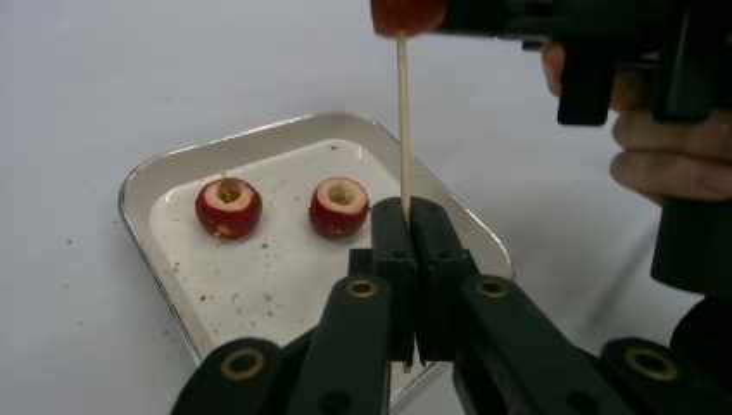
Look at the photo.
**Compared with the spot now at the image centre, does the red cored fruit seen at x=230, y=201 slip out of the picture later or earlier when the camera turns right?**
earlier

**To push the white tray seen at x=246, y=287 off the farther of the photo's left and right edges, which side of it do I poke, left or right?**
left

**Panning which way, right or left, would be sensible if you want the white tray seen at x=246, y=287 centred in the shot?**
left

